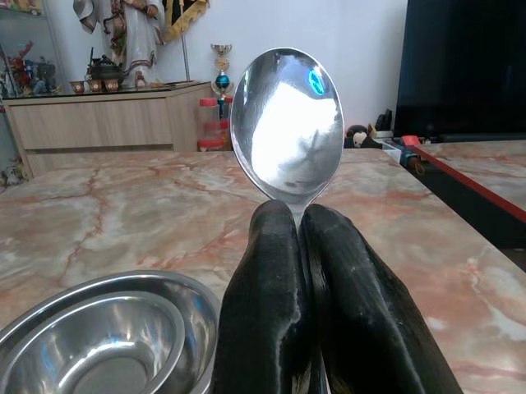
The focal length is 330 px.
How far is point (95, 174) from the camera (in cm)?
76.2
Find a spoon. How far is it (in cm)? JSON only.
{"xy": [287, 123], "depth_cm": 12.0}
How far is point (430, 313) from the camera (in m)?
0.294
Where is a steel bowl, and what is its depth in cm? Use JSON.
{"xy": [99, 336], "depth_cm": 25.0}
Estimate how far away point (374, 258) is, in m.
0.068
